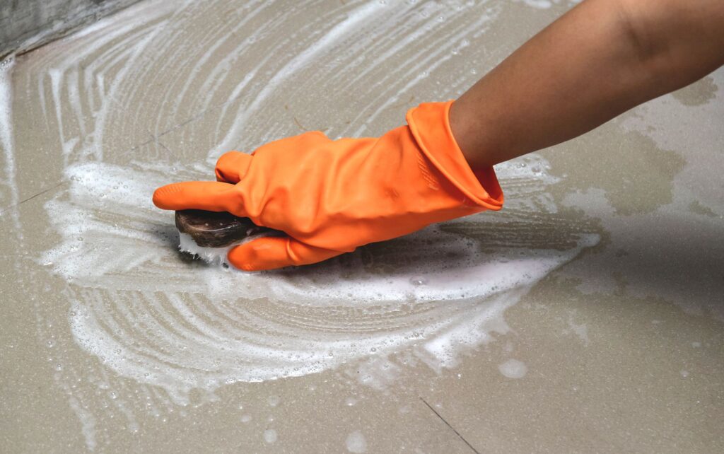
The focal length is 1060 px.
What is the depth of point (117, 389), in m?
0.76
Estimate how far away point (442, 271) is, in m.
0.86
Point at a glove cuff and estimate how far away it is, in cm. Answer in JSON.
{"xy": [452, 154], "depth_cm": 76.1}
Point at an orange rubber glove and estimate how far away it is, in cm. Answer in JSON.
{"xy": [341, 191], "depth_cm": 79.6}
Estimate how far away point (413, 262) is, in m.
0.86
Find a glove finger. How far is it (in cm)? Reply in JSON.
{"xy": [276, 254], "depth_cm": 81.3}
